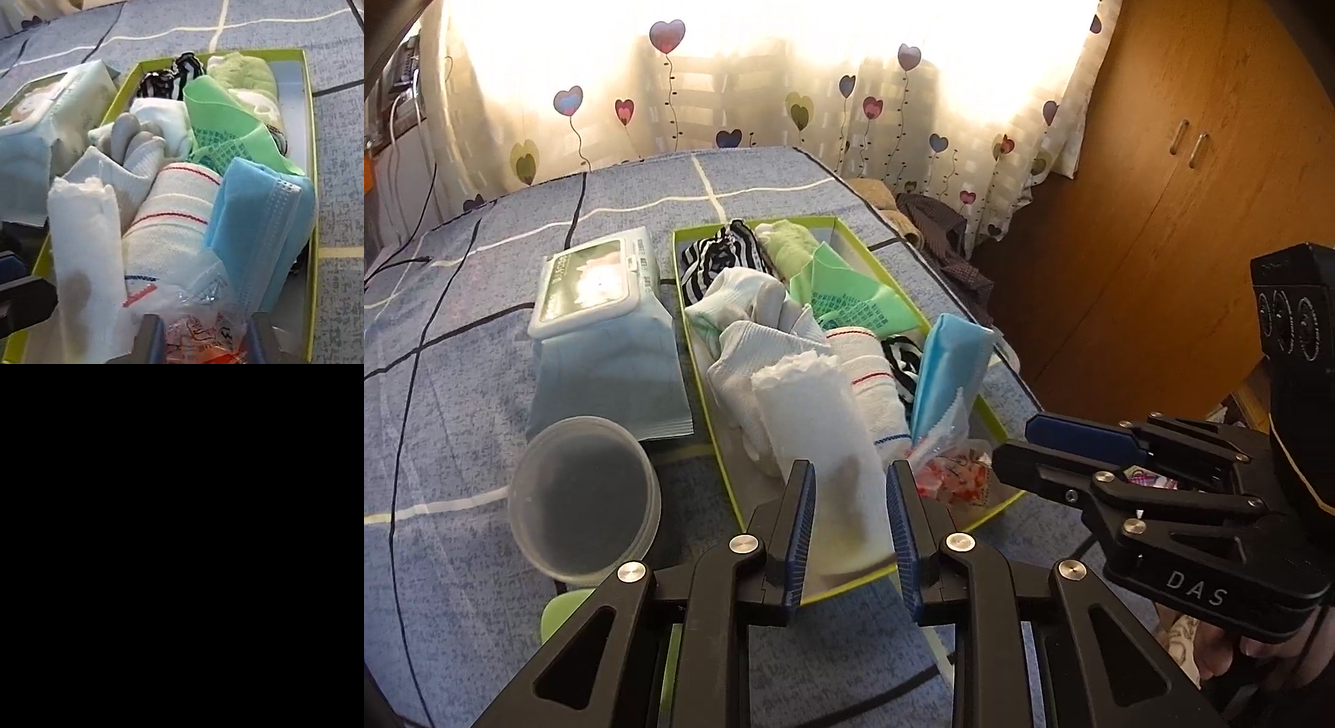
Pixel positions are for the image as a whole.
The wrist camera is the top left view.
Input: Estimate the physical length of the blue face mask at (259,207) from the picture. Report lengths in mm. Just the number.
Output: 60
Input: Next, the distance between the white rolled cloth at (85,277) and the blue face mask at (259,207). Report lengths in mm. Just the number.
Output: 87
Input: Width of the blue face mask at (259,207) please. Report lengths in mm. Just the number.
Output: 42
